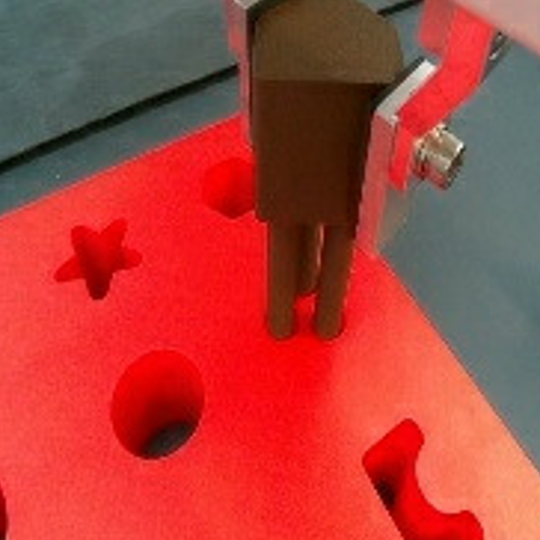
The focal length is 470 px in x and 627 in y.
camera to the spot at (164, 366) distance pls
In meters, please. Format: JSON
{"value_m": 0.198}
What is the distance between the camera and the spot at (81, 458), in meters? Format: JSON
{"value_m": 0.171}
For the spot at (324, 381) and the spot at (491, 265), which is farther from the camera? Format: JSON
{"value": "spot at (491, 265)"}
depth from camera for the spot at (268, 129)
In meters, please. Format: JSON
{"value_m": 0.125}
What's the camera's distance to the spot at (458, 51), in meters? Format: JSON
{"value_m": 0.092}
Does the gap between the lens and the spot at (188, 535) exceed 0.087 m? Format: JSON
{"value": true}
